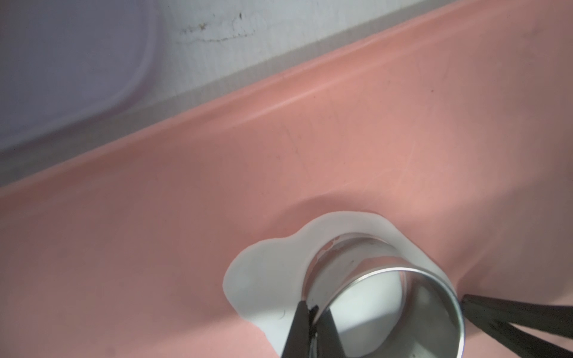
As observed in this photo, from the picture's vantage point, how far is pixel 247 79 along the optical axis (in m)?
0.10

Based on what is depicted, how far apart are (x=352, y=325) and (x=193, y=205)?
0.10 metres

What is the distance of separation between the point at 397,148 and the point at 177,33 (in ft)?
0.40

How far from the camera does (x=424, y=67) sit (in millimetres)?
111

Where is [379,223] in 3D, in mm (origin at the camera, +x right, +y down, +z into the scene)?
(47, 20, 117)

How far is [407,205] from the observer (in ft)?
0.39

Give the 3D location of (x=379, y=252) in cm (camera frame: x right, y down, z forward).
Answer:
(4.2, 3.2, 10.5)

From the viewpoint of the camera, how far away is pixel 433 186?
0.12 metres

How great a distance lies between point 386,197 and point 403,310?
0.200 feet

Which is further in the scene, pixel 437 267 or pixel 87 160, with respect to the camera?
pixel 437 267

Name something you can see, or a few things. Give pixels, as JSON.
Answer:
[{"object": "ring cup", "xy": [403, 288]}]

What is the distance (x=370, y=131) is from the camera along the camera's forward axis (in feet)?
0.36

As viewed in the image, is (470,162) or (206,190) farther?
(470,162)

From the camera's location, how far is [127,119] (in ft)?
0.30

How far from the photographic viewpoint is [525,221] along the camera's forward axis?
0.436 feet

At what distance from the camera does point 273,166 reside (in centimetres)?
10.5

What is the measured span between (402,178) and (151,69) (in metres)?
0.14
